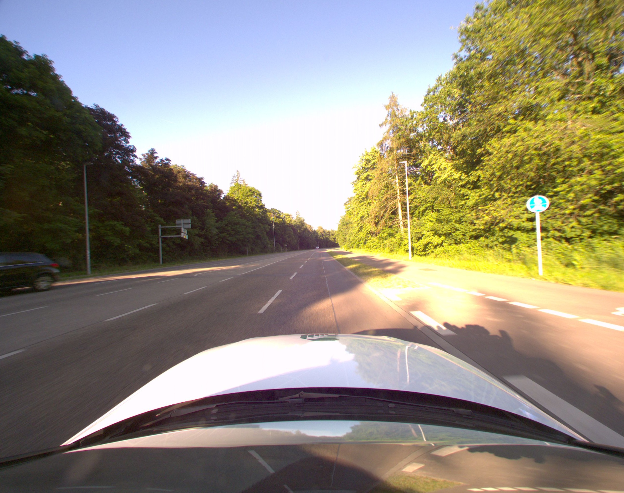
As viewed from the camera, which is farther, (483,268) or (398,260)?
(398,260)

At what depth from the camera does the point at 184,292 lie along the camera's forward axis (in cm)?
830

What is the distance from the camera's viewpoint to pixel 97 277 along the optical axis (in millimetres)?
14447

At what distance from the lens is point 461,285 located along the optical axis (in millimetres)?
8038

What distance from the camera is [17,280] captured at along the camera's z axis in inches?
342

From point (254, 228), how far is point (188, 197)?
30.0 m

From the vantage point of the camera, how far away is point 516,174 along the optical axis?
11.6m

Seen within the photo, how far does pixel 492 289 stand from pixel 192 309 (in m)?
8.63

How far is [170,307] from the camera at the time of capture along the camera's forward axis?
6216 millimetres

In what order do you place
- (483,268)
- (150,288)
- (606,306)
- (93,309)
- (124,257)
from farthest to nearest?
(124,257) > (483,268) > (150,288) > (93,309) > (606,306)

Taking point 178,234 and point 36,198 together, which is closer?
point 36,198

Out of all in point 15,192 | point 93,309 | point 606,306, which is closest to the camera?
point 606,306

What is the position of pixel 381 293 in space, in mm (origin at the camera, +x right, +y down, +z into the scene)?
(2151, 1583, 7718)

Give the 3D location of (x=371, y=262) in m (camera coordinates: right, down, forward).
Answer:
(4.93, 1.51, 20.74)

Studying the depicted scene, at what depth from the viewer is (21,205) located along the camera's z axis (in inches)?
586

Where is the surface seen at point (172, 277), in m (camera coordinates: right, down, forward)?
(-8.04, 1.80, 13.03)

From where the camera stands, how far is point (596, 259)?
28.3 feet

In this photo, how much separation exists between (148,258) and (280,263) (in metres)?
17.2

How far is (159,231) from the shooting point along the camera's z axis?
27390mm

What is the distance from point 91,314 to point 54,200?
1671 cm

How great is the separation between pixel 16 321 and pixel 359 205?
4242cm

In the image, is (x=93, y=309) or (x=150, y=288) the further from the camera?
(x=150, y=288)

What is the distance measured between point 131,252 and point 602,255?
32760 mm
